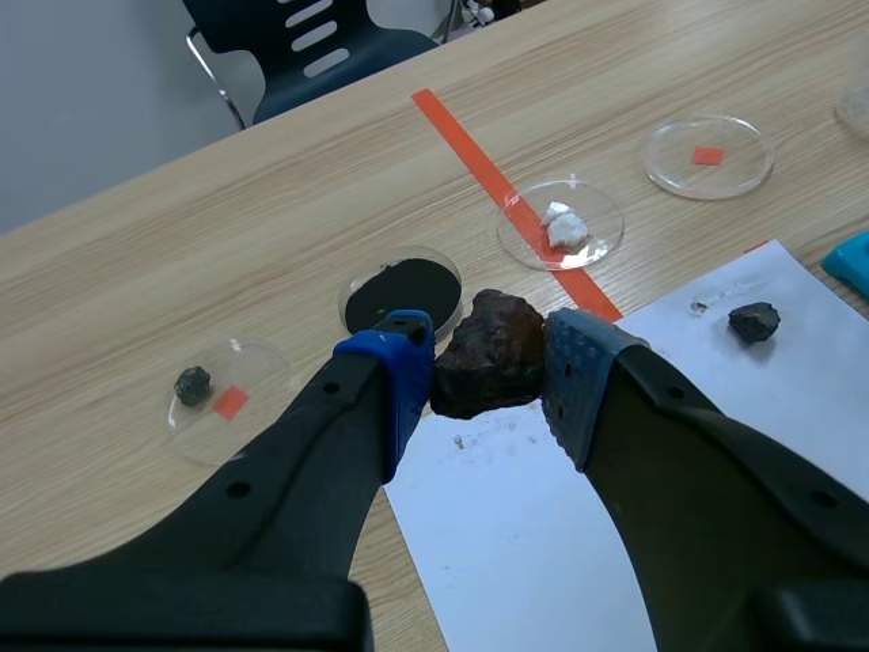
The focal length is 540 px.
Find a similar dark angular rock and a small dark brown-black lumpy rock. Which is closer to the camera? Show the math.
Similar dark angular rock: pixel (192, 386), depth: about 35.7 cm
Small dark brown-black lumpy rock: pixel (755, 322), depth: about 31.0 cm
Depths: 31.0 < 35.7
Closer: small dark brown-black lumpy rock
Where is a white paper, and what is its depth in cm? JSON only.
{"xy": [518, 550], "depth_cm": 28.0}
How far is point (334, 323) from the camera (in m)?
0.386
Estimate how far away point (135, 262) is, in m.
0.462
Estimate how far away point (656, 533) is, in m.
0.102
